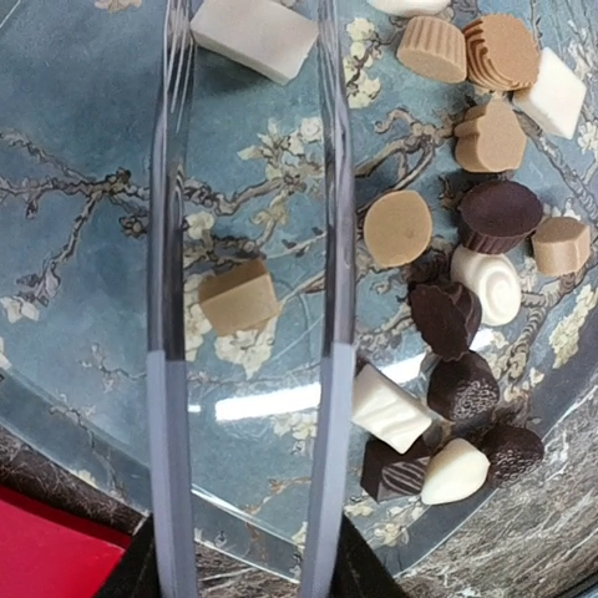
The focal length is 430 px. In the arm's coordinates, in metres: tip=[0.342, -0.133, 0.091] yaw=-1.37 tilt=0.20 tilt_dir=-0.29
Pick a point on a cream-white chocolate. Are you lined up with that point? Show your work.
Cream-white chocolate: at (488, 274)
Where the gripper would land: (226, 398)
Offset right in the picture ≈ 0.097 m
Offset up in the picture ≈ 0.049 m
Picture right, in the arm's axes = (cos(yaw), sin(yaw)) = (cos(-1.37), sin(-1.37)) = (0.199, -0.980)
Picture up, in the arm's axes = (-sin(yaw), cos(yaw)) = (0.980, 0.199)
Move = offset right × picture right + offset up × picture up = 0.097 × (0.199, -0.980) + 0.049 × (0.980, 0.199) = (0.067, -0.085) m
New position = tip + move = (0.342, -0.133) + (0.067, -0.085) = (0.409, -0.218) m
Length of the move = √(0.067² + (-0.085)²) = 0.108 m
Lined up (within 0.02 m)? 0.108 ≥ 0.02, so no
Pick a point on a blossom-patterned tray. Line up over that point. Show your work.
Blossom-patterned tray: at (1, 261)
Where the gripper would land: (226, 398)
Offset right in the picture ≈ -0.081 m
Offset up in the picture ≈ 0.056 m
Picture right, in the arm's axes = (cos(yaw), sin(yaw)) = (cos(-1.37), sin(-1.37)) = (0.199, -0.980)
Picture up, in the arm's axes = (-sin(yaw), cos(yaw)) = (0.980, 0.199)
Move = offset right × picture right + offset up × picture up = -0.081 × (0.199, -0.980) + 0.056 × (0.980, 0.199) = (0.039, 0.091) m
New position = tip + move = (0.342, -0.133) + (0.039, 0.091) = (0.381, -0.042) m
Length of the move = √(0.039² + 0.091²) = 0.099 m
Lined up already (within 0.02 m)? 0.099 ≥ 0.02, so no
